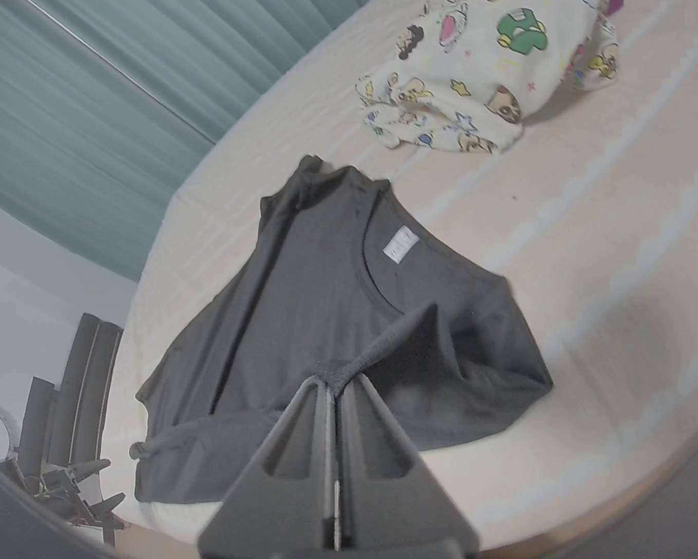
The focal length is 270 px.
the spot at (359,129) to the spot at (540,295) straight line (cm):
34.1
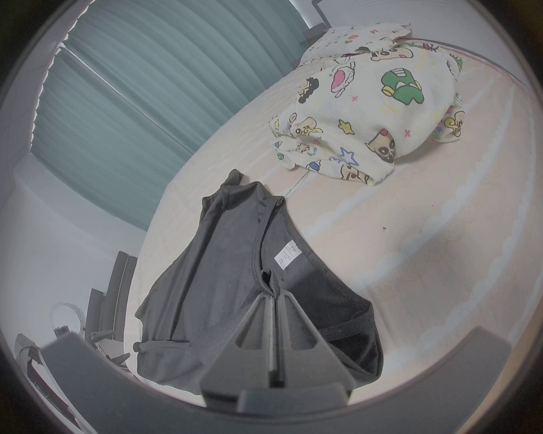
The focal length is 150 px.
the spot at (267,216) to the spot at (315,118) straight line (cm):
15.0
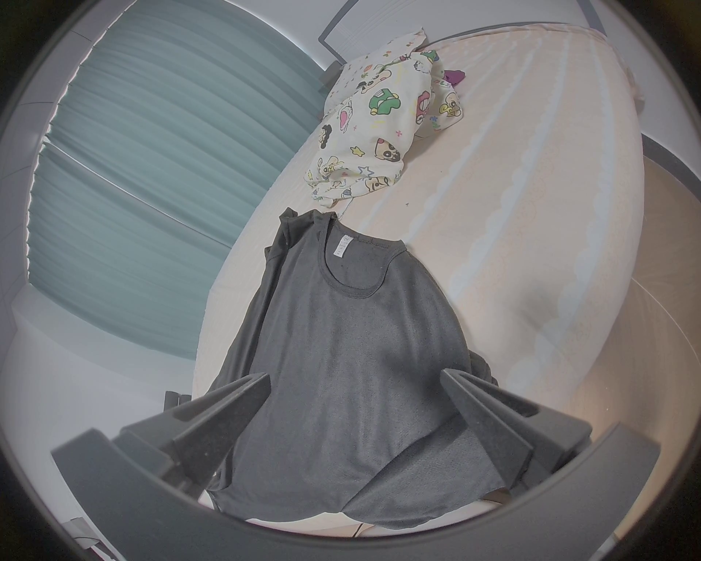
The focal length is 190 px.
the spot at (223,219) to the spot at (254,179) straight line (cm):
42.1
